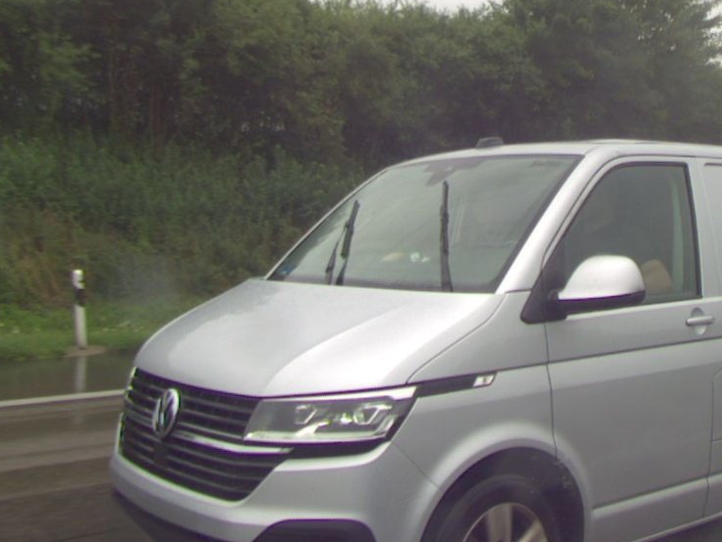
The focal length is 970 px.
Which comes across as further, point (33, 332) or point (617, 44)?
point (617, 44)

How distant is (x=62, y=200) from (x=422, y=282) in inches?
604

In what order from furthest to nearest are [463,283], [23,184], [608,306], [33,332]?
[23,184], [33,332], [463,283], [608,306]

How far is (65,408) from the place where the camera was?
8.68 metres

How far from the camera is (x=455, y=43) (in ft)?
83.0

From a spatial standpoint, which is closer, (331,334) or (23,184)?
(331,334)

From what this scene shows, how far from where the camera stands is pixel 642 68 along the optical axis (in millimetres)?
27651

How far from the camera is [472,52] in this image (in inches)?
990

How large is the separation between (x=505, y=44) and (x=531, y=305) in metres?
23.0

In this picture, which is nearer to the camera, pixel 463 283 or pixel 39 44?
pixel 463 283

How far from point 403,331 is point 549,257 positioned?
623mm

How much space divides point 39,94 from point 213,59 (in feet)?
11.9

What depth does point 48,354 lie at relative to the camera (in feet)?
43.6

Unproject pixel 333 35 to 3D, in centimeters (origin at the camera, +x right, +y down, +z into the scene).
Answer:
(-59, -536, 2303)

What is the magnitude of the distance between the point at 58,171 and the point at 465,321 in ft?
55.0

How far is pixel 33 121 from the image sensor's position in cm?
2028

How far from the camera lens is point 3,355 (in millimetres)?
12909

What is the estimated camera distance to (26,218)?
56.6 ft

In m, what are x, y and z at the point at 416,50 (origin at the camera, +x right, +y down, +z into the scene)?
(1.46, -5.37, 24.47)

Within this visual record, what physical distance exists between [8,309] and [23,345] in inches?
110

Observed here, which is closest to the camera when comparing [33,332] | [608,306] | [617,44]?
[608,306]

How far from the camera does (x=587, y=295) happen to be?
3672 mm

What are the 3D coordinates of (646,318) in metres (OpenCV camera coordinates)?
(1.15, 0.18, 3.81)
